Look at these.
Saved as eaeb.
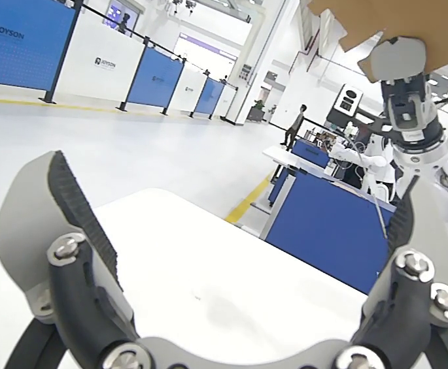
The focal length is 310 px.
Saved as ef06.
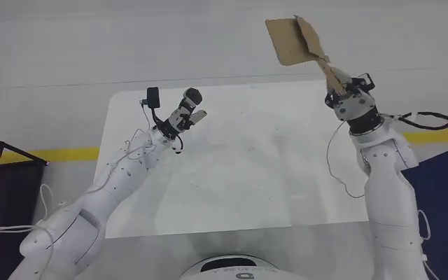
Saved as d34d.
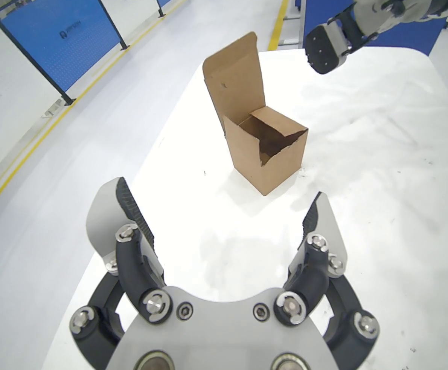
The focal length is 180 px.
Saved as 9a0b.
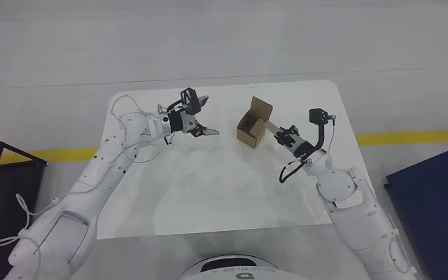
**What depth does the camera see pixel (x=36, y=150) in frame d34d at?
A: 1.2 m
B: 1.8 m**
B

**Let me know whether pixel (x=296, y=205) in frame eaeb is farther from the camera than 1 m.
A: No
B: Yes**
B

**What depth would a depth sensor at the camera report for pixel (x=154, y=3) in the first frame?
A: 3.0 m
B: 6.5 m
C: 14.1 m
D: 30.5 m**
B

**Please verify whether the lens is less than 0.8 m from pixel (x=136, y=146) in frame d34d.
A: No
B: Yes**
A

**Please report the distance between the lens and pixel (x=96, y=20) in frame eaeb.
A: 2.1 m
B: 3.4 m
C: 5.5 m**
B

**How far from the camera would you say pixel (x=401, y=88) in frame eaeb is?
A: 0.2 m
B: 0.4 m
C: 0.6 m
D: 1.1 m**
B

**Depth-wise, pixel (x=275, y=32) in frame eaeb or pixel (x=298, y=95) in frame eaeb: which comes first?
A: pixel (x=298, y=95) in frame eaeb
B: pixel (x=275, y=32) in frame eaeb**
B

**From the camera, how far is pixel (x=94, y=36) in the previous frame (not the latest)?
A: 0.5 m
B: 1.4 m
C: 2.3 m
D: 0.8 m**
C

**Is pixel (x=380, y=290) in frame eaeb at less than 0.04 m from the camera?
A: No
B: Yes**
A

